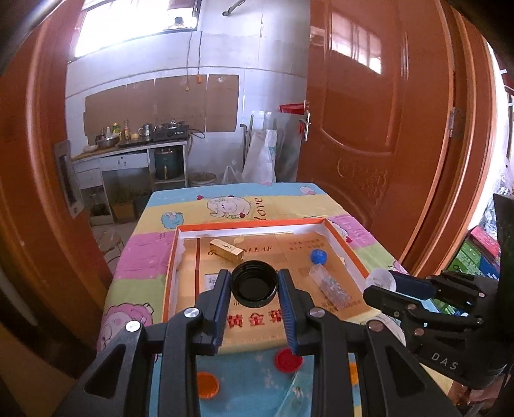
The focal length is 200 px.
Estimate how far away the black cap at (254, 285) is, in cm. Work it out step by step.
True size ~ 3.0 cm
Edges: (254, 260), (254, 308)
Apparent size = 308 - 260 = 48 px
Depth = focal length * true size / apparent size = 200 * 3.0 / 48 = 12.5 cm
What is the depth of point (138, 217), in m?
1.733
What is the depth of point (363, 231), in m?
0.430
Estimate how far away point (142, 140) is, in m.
1.440
